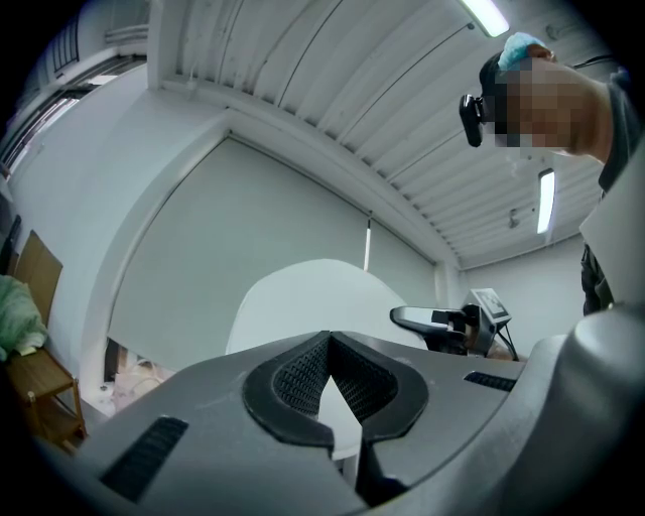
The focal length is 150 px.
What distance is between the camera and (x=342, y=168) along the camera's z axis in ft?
4.688

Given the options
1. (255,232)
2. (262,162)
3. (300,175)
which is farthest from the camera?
(300,175)

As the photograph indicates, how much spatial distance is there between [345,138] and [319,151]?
0.328 metres

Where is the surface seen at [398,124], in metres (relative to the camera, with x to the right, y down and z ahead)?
(0.679, -1.242, 1.081)

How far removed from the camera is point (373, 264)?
1578mm

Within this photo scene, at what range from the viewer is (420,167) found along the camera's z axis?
1413mm

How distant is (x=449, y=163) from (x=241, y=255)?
219.0cm

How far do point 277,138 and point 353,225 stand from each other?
115.5 cm

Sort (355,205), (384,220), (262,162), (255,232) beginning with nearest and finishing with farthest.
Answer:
(255,232) → (262,162) → (355,205) → (384,220)

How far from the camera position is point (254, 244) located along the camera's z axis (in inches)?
39.55

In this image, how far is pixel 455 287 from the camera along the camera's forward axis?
2347 millimetres

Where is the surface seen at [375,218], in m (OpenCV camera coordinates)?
(0.617, -0.484, 1.825)

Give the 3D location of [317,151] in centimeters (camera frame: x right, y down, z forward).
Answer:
(-7.7, -102.0, 130.8)

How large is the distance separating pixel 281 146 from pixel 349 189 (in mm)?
837

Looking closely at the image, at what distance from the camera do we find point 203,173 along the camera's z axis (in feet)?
2.998

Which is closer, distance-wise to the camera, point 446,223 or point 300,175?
point 300,175

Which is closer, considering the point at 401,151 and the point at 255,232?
the point at 255,232

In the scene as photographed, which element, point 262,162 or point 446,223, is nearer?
point 262,162

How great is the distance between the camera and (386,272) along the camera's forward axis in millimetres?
1658

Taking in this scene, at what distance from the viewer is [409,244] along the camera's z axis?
2.152 metres

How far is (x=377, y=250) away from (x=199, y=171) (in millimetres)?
1855

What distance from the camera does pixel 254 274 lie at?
95.0 centimetres

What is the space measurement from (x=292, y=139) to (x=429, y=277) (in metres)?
2.715
